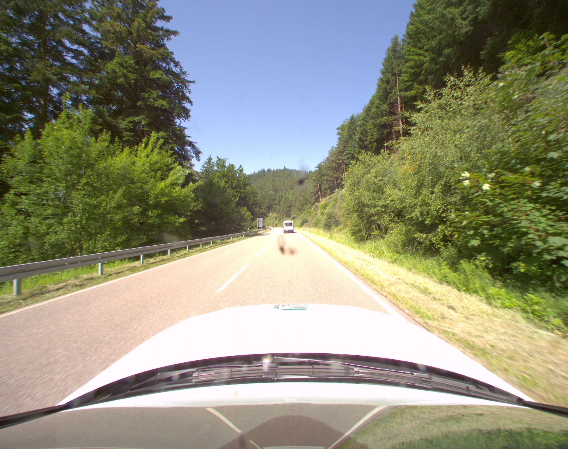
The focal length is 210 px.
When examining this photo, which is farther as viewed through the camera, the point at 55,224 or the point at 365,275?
the point at 55,224

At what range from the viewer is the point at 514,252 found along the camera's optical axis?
506 centimetres

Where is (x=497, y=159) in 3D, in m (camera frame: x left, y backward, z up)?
(-5.11, -5.18, 1.53)

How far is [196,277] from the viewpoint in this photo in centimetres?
646

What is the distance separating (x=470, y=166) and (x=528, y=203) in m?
2.23

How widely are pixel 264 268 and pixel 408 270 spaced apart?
494cm

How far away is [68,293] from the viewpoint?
524cm

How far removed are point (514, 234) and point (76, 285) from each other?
1091 cm

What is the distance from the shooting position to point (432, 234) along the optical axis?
298 inches

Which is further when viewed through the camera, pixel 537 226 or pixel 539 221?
pixel 539 221

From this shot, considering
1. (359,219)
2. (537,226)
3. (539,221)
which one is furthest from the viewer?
(359,219)

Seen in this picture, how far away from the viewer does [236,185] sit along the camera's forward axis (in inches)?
2794

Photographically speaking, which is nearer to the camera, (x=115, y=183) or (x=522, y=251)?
(x=522, y=251)

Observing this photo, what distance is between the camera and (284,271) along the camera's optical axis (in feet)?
23.2

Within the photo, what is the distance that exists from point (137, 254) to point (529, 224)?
1175 cm

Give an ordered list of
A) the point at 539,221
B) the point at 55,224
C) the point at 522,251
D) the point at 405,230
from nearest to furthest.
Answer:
the point at 539,221
the point at 522,251
the point at 405,230
the point at 55,224

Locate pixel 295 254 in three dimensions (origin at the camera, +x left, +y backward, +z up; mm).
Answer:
(-417, -11237, -1620)

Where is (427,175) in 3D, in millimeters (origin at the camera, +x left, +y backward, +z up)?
(-4694, -7151, 1596)

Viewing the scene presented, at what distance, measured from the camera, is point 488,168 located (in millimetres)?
5548

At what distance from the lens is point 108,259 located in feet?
23.3

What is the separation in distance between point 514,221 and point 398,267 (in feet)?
12.2

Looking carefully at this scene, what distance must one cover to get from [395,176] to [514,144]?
310 inches

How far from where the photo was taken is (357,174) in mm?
14028
